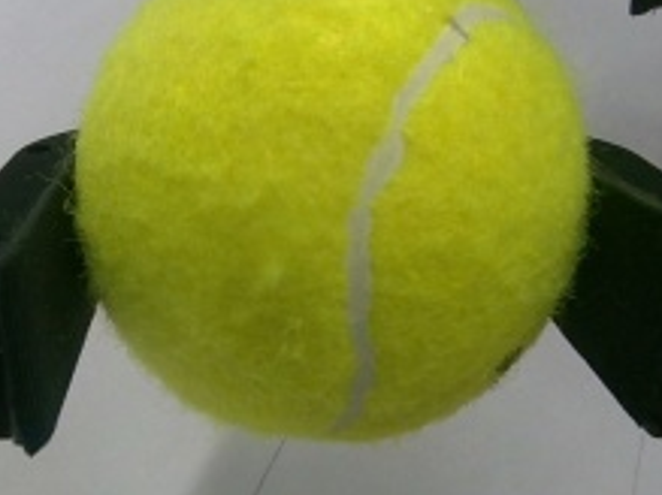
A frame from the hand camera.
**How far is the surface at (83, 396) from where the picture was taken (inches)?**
Looks like 6.9 inches.

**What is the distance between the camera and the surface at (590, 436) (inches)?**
Estimated at 7.9 inches.

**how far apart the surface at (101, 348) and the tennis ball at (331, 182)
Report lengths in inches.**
Estimated: 5.9 inches.

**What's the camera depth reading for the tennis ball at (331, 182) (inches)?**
That's 2.2 inches.

